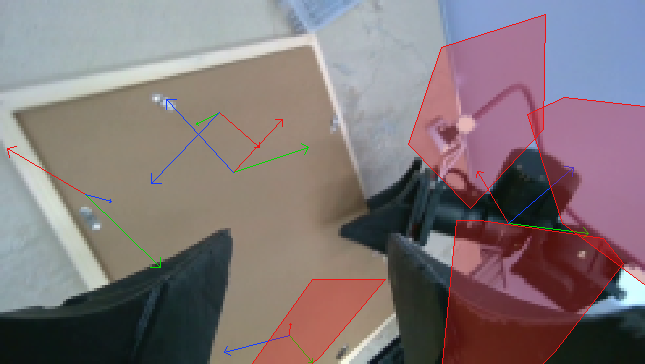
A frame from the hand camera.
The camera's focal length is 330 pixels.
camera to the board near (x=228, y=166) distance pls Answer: 373 millimetres
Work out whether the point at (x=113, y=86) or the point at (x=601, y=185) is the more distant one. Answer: the point at (x=601, y=185)
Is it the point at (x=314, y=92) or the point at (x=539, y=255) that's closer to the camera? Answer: the point at (x=539, y=255)
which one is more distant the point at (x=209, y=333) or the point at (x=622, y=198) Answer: the point at (x=622, y=198)
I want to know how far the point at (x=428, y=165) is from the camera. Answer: 606 millimetres
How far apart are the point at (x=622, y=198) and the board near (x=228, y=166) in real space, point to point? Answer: 647 millimetres
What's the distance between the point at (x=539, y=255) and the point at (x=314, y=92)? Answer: 330 millimetres
